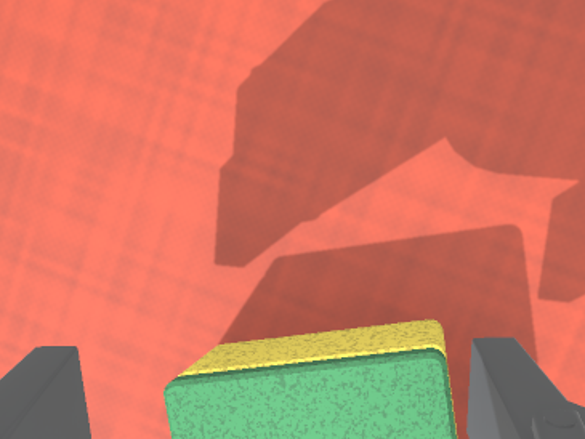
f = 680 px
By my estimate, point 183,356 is 18.3 cm from the camera.
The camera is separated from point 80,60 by 18.4 cm.
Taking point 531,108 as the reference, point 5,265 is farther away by 2.9 cm.
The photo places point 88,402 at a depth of 19.0 cm.
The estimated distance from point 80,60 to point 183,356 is 8.3 cm.
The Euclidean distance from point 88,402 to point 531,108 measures 14.1 cm.
